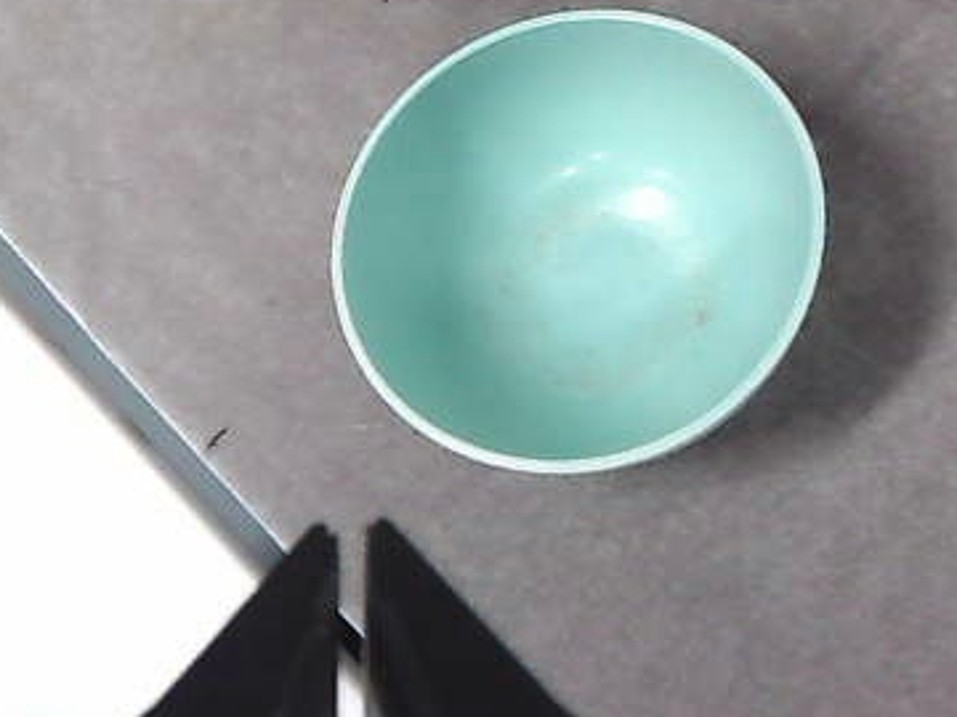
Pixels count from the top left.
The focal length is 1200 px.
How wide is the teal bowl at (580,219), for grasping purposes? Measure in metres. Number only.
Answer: 0.12
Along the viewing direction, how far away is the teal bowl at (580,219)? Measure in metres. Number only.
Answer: 0.34
